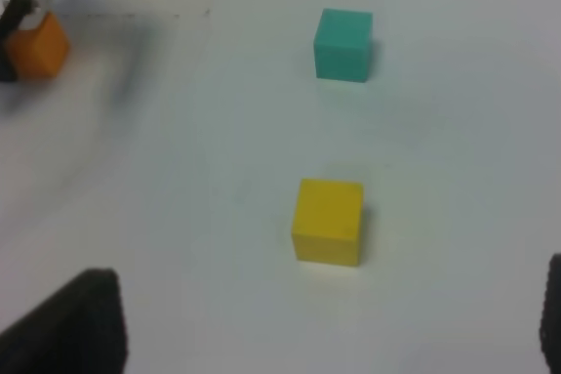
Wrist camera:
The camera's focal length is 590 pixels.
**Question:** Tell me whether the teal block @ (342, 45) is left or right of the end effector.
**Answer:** Right

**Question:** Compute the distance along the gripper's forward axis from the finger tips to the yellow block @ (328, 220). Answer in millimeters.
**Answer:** About 181 mm

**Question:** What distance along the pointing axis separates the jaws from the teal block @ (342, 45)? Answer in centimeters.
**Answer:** About 30.1 cm

